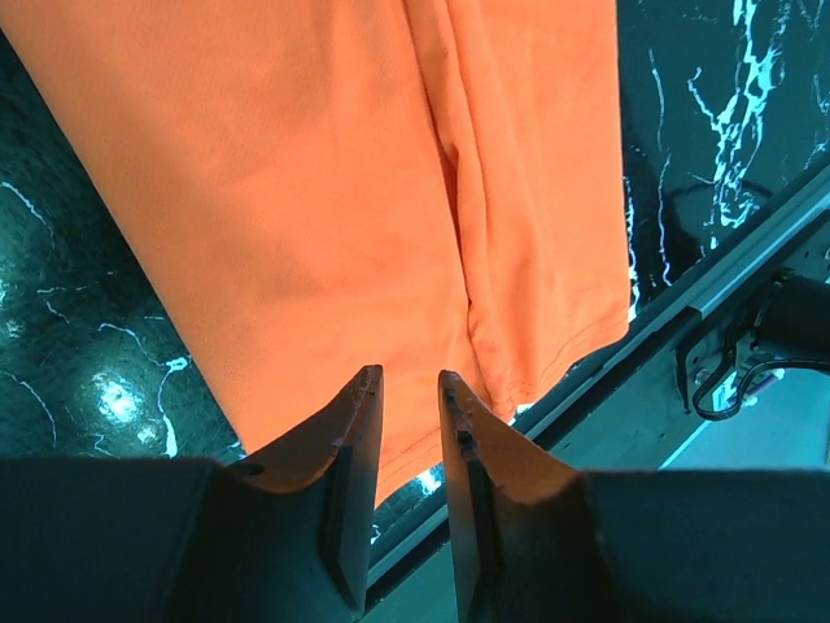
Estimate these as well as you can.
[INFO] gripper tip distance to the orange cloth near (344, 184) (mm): 79
